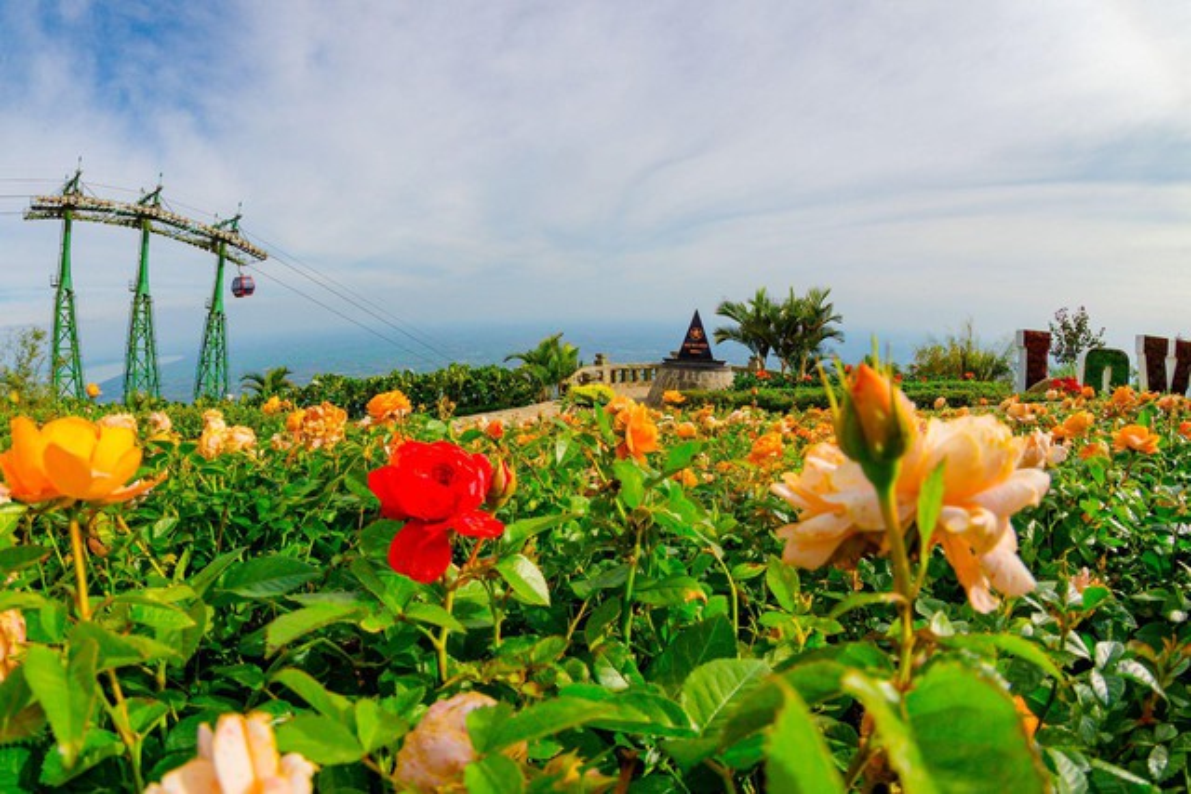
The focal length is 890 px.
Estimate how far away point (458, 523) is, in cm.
42.8
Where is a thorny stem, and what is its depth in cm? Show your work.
Pixel: (899, 581)
Edge pixels: (890, 482), (909, 683)
Apparent size = √((909 − 890)² + (683 − 482)²) = 202 px
Actual size ≈ 8.9 cm
Distance from the camera = focal length × actual size / apparent size = 890 × 8.9 / 202 = 39.2 cm
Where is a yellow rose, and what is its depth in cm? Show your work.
Pixel: (981, 502)
Edge pixels: (964, 417), (994, 607)
Apparent size = √((994 − 964)² + (607 − 417)²) = 192 px
Actual size ≈ 8.6 cm
Distance from the camera = focal length × actual size / apparent size = 890 × 8.6 / 192 = 39.9 cm
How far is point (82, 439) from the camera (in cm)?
41.9
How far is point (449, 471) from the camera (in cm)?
43.0
